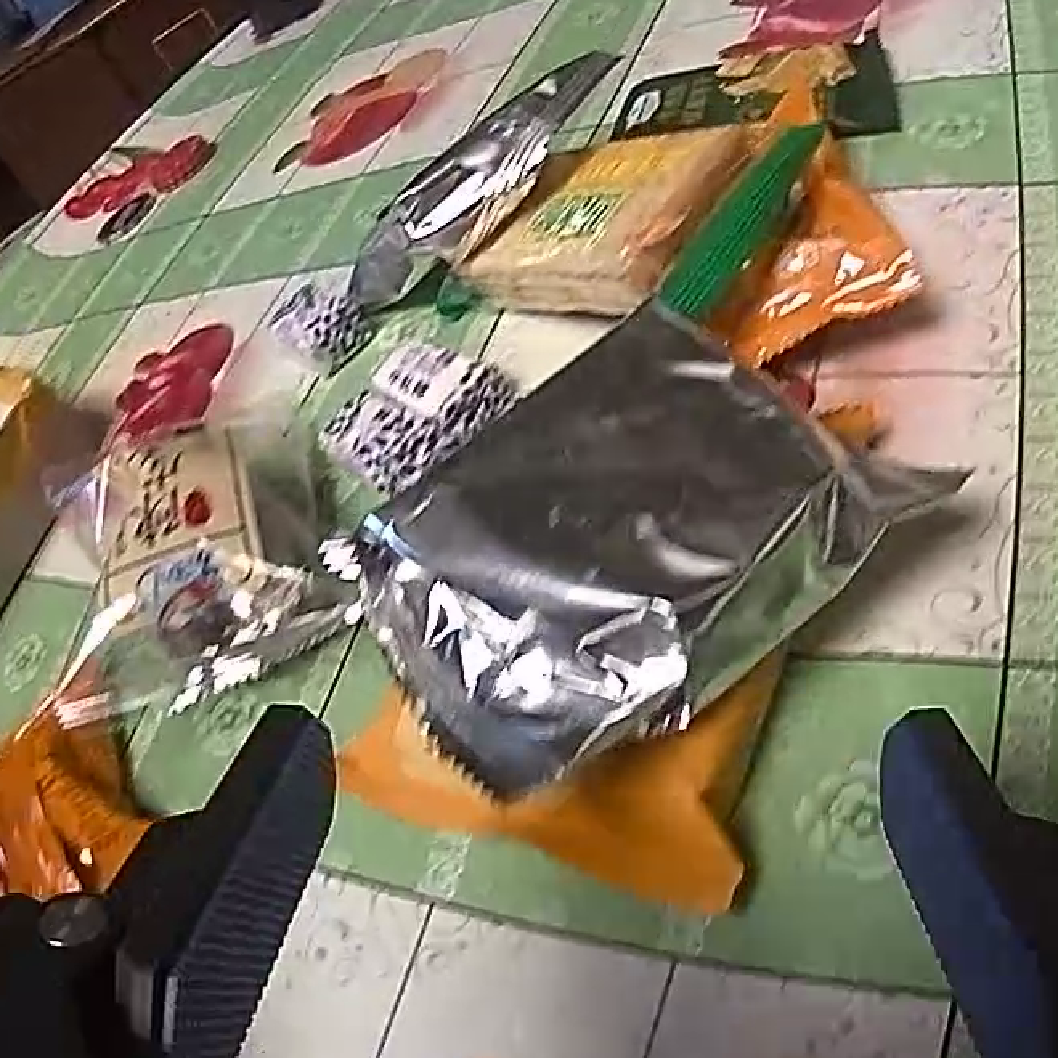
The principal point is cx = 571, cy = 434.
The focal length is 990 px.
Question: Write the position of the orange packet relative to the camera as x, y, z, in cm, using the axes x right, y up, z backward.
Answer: (0.1, -5.4, -15.3)

